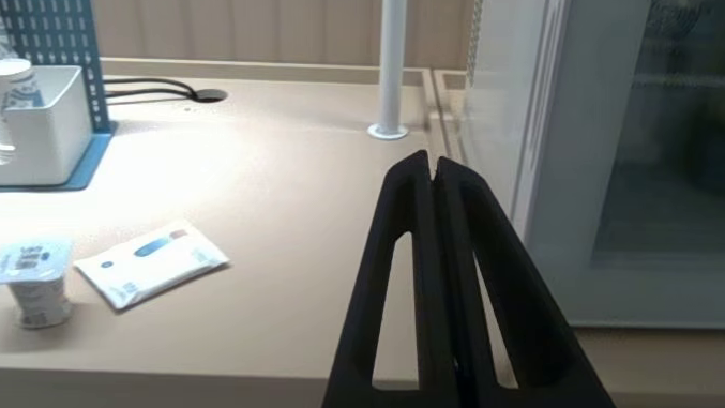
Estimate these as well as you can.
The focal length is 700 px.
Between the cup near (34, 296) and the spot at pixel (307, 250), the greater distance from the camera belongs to the spot at pixel (307, 250).
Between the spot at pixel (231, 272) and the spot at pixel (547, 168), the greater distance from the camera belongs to the spot at pixel (231, 272).
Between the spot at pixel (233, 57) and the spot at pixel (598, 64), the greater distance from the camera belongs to the spot at pixel (233, 57).
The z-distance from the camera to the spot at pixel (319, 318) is 65 centimetres.
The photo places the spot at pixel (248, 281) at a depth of 70 centimetres.
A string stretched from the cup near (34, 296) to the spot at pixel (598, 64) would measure 50 centimetres.
